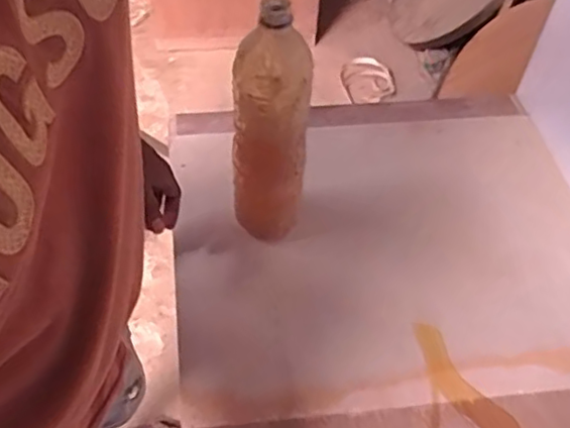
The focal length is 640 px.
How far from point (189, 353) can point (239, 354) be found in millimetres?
58

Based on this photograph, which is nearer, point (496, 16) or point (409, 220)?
point (409, 220)

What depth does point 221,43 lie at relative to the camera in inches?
74.00

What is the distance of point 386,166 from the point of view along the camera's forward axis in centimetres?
91.9

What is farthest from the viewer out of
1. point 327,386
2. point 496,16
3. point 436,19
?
point 436,19

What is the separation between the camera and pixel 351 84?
2104mm

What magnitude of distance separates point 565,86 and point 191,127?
0.543 metres

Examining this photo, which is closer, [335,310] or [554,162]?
[335,310]

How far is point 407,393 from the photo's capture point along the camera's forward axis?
68.4 centimetres

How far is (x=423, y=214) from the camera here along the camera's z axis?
0.863 meters

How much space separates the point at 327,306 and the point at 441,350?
138mm

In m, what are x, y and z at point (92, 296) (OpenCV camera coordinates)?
(-0.115, 0.049, 0.376)

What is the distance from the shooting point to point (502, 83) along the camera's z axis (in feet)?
5.846

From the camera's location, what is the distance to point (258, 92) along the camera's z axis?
631mm

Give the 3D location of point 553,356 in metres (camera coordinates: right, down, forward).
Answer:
(0.300, 0.160, 0.720)

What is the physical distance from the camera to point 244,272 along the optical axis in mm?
769

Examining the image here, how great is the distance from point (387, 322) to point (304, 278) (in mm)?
112

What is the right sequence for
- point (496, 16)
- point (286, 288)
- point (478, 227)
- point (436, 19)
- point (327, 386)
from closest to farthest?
1. point (327, 386)
2. point (286, 288)
3. point (478, 227)
4. point (496, 16)
5. point (436, 19)

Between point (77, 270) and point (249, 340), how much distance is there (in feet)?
1.252

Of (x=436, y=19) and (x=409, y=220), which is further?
(x=436, y=19)

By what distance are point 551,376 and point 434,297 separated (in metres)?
0.152

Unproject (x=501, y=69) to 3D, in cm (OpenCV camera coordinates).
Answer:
(59.8, -39.8, 179.5)

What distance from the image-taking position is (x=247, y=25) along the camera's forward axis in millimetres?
1845
